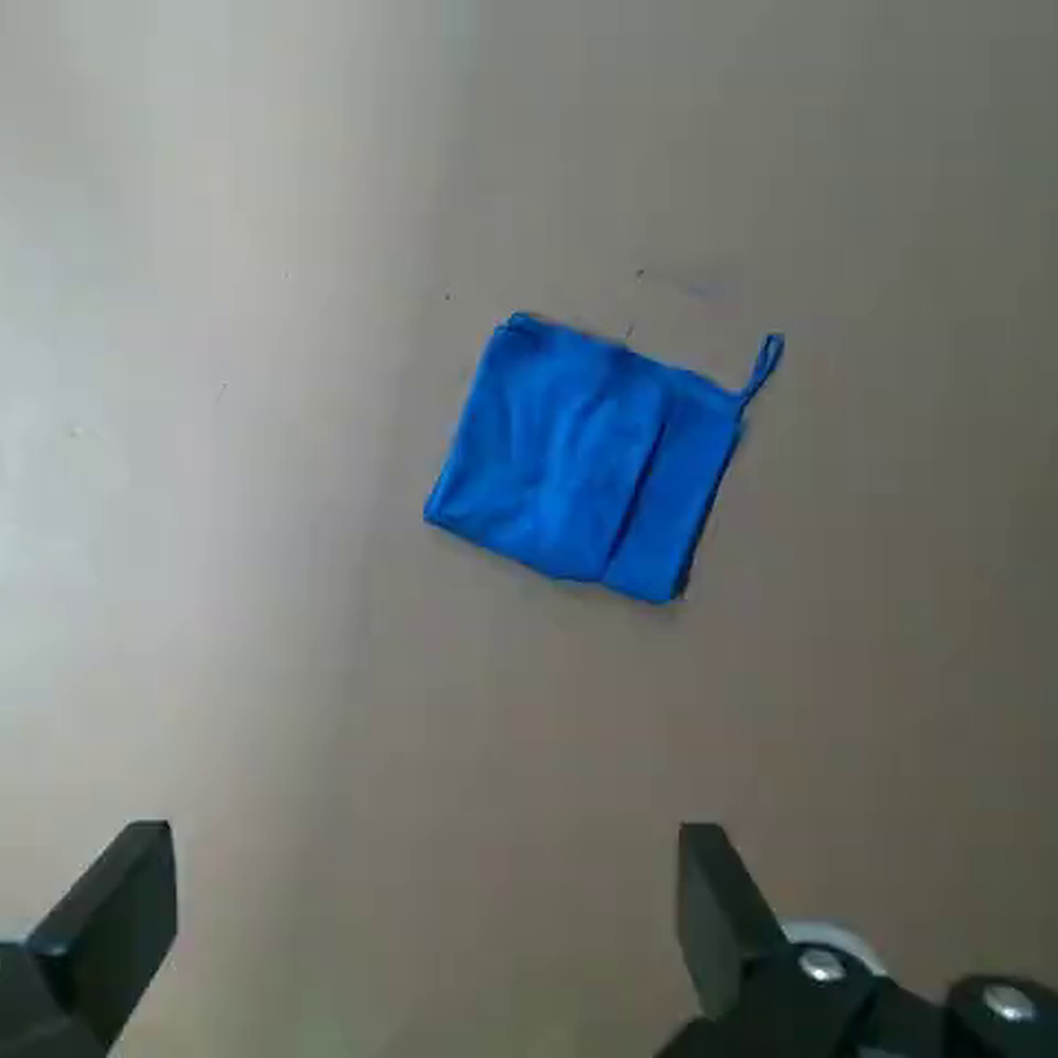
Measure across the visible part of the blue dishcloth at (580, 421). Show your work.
True size: about 17.0 cm
Endpoints: (474, 379), (720, 477)
Size in pixels = sqrt((720 - 474)^2 + (477 - 379)^2) = 265 px
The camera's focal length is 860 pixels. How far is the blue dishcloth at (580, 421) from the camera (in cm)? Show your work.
Depth = focal length * true size / size in pixels = 860 * 17.0 / 265 = 55.2 cm
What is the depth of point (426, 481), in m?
0.56
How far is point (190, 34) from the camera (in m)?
0.52
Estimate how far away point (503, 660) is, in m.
0.58
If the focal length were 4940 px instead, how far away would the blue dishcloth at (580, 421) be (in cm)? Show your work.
Depth = focal length * true size / size in pixels = 4940 * 17.0 / 265 = 316.9 cm
